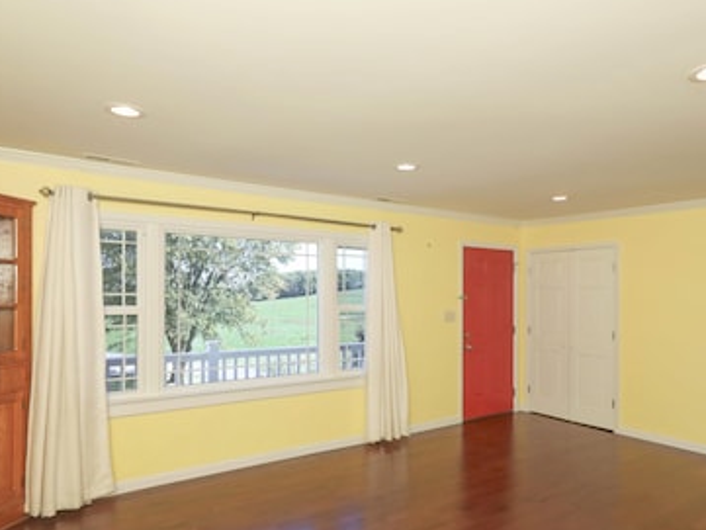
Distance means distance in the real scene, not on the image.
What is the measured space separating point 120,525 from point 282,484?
1.16 m

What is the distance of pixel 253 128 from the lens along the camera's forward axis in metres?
3.03

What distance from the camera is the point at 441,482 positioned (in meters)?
4.03

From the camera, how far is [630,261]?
5.34 m

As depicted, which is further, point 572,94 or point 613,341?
point 613,341

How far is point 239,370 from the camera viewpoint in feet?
15.2

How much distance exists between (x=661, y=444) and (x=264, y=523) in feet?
12.9

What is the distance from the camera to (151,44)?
6.76ft

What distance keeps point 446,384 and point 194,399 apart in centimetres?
283

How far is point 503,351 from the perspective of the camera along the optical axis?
639cm

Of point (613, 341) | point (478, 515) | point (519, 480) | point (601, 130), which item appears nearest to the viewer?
point (601, 130)

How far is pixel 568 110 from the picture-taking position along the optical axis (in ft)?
8.44

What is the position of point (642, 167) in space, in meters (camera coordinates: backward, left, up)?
(-3.63, -2.08, 0.69)

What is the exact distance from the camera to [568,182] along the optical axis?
4.21 m

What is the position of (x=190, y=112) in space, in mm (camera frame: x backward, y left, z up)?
(-2812, 813, 770)

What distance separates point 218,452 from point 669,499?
351cm

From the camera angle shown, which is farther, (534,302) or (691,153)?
(534,302)

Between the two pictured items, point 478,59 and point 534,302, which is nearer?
point 478,59

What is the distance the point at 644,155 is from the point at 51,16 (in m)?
3.24

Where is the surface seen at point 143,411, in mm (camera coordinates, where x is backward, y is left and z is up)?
(-4086, 1573, -1131)

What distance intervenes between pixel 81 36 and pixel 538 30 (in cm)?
163

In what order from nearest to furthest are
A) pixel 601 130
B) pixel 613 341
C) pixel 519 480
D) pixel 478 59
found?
1. pixel 478 59
2. pixel 601 130
3. pixel 519 480
4. pixel 613 341

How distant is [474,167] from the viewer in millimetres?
3806
